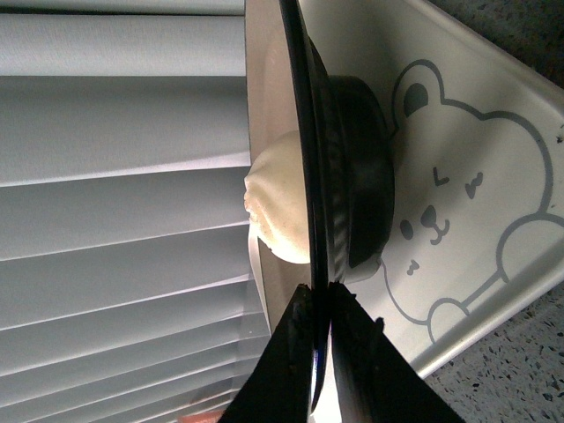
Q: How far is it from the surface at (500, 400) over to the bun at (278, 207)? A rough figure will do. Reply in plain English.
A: distance from the surface at (500, 400) to the bun at (278, 207) is roughly 0.12 m
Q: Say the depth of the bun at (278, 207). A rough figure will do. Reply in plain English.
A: From the viewpoint of this photo, the bun at (278, 207) is 0.16 m away.
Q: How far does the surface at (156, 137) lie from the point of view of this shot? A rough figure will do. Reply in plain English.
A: In camera coordinates, the surface at (156, 137) has a depth of 0.35 m.
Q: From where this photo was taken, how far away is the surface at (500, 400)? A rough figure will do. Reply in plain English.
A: The surface at (500, 400) appears at a camera distance of 0.13 m.
